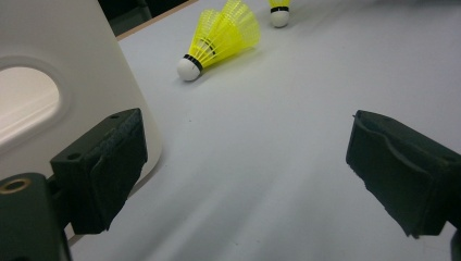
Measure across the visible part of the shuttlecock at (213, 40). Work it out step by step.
True span ≈ 5.6 cm
Edges: (200, 16), (224, 58)
Apparent span = √((224 - 200)² + (58 - 16)²) = 48 px
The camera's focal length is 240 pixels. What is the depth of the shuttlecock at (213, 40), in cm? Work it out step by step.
Distance = focal length · true span / apparent span = 240 · 5.6 / 48 = 28.0 cm
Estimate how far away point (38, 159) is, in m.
0.12
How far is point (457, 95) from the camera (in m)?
0.19
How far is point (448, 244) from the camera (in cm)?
12.0
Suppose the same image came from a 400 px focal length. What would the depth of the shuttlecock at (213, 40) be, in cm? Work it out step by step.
Distance = focal length · true span / apparent span = 400 · 5.6 / 48 = 46.7 cm
